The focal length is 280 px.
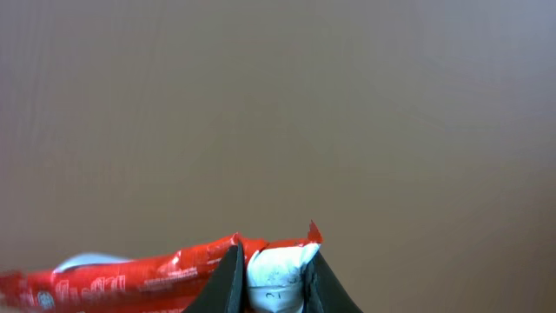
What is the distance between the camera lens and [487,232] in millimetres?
332

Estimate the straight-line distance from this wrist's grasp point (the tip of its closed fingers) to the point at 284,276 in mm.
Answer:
15

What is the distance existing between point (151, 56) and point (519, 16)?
33.1 cm

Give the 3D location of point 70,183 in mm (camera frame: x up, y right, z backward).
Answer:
(-27, -199, -271)

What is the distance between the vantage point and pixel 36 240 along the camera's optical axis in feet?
0.938

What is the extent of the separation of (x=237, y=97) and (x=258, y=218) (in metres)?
0.128

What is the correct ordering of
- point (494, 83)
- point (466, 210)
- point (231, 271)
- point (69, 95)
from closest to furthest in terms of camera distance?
point (231, 271)
point (69, 95)
point (494, 83)
point (466, 210)

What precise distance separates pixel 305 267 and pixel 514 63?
1.028 ft

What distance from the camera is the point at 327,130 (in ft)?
0.902

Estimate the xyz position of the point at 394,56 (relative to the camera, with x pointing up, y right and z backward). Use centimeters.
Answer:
(9.1, 10.9, -25.7)

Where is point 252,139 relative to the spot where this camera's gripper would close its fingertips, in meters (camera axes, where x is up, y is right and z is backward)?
(0.050, -0.022, -0.177)

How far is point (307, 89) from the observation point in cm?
26.0

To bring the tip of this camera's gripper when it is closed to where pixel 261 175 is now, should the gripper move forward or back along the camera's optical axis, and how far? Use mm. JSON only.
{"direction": "forward", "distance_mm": 190}

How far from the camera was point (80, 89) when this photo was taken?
0.245 m

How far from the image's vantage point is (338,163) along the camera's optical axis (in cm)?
28.7

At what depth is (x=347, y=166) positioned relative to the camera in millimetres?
289

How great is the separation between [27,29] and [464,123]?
40.4cm

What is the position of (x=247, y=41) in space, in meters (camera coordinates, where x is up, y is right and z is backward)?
(0.099, -0.024, -0.243)

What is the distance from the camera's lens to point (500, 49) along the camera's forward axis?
0.262 m

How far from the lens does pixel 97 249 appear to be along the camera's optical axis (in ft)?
0.968

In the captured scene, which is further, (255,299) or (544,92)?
(544,92)

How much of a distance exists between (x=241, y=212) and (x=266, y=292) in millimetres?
220

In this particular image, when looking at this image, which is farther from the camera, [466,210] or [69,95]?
[466,210]

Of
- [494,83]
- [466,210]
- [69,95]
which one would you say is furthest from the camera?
[466,210]

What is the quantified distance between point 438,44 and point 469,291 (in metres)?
0.313

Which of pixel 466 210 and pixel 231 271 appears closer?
pixel 231 271

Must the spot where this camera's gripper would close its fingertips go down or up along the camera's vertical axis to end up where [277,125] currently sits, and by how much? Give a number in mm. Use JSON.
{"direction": "up", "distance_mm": 64}
